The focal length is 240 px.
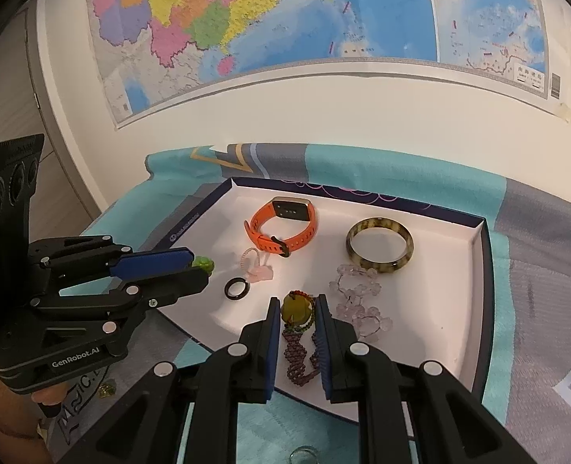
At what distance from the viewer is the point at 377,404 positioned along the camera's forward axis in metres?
0.050

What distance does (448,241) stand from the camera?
0.622ft

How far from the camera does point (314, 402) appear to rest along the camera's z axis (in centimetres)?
12.2

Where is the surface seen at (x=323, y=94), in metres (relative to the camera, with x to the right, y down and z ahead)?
(0.044, -0.167, 0.257)

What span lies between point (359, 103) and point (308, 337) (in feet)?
0.815

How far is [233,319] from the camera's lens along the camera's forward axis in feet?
0.601

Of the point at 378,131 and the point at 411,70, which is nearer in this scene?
the point at 411,70

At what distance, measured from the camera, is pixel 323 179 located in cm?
30.9

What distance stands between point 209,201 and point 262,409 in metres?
0.234

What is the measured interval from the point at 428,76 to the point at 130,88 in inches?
23.23

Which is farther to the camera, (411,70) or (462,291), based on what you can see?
(411,70)

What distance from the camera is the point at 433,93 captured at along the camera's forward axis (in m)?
0.188

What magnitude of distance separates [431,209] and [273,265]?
155mm

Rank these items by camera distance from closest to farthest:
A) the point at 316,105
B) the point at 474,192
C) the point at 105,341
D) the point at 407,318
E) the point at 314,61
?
the point at 105,341 < the point at 407,318 < the point at 474,192 < the point at 314,61 < the point at 316,105

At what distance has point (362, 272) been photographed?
0.184 metres

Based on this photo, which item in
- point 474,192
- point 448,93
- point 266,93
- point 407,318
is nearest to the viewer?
point 407,318

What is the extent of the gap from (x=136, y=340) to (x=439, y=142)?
37.7 centimetres

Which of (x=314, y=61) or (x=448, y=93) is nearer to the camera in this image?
(x=448, y=93)

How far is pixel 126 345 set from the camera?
0.280 ft

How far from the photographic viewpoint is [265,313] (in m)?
0.181

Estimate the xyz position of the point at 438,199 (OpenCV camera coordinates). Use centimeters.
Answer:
(17.6, -4.0, 23.7)

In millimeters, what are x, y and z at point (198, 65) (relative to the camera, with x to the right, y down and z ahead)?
(-141, -268, 302)

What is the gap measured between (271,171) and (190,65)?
0.236 metres
